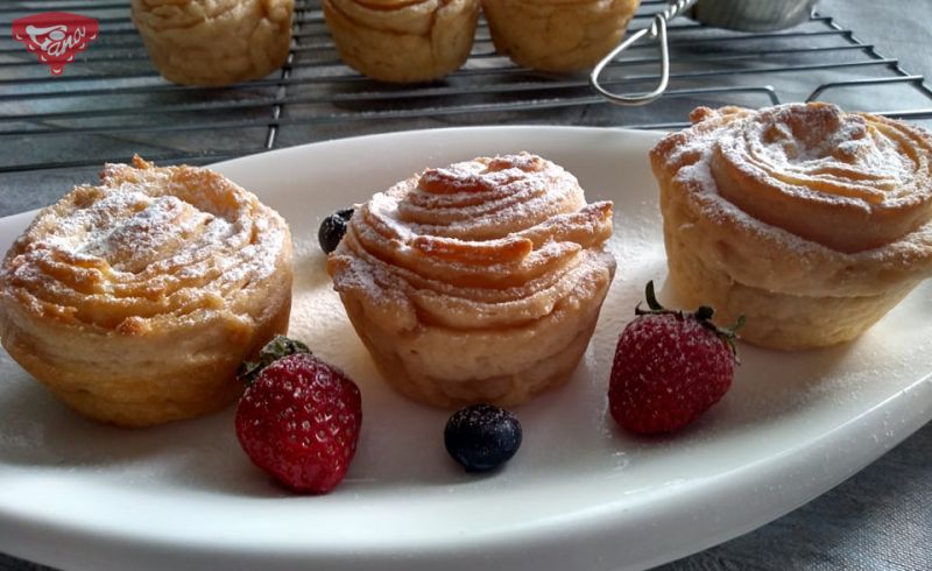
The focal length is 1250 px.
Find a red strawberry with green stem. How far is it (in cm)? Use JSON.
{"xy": [298, 417], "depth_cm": 27.6}
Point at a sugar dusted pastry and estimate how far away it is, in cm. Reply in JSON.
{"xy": [477, 280], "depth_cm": 29.3}
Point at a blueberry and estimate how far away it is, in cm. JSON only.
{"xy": [482, 437], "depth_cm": 28.3}
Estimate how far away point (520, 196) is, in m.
0.308
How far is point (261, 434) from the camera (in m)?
0.275
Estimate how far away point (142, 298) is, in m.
0.289
